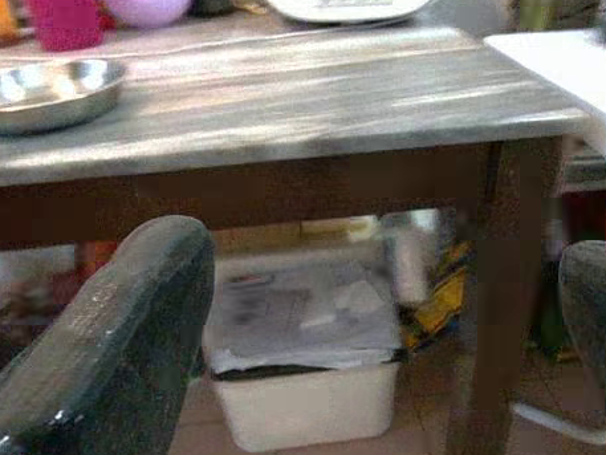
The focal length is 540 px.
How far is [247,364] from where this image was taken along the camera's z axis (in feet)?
2.816

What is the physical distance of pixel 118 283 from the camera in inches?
2.97

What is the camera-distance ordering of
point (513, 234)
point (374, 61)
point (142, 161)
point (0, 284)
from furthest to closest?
point (0, 284) → point (374, 61) → point (513, 234) → point (142, 161)

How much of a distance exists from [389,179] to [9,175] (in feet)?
0.980

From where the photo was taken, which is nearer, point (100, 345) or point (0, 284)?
point (100, 345)

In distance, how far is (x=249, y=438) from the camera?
973 mm

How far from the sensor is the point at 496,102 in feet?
1.510

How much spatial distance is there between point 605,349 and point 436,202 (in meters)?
0.416

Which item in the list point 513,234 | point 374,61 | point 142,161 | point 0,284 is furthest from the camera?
point 0,284

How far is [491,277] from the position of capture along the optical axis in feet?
1.759

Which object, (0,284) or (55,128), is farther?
(0,284)

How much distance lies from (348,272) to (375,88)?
52.8cm

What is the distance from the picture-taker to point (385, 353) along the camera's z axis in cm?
85.9

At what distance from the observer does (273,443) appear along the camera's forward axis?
0.984 metres

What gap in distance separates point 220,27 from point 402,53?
1.056ft

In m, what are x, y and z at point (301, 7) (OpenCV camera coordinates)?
(-0.001, -0.307, 0.748)

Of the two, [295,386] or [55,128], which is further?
[295,386]

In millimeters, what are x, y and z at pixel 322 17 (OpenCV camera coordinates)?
(28, -291, 742)

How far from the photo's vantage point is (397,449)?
0.969 m

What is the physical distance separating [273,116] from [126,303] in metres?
0.410

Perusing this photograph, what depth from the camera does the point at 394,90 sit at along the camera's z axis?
50.4 centimetres

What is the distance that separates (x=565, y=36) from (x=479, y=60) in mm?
205

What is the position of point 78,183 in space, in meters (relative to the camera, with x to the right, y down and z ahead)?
(-0.181, -0.036, 0.455)
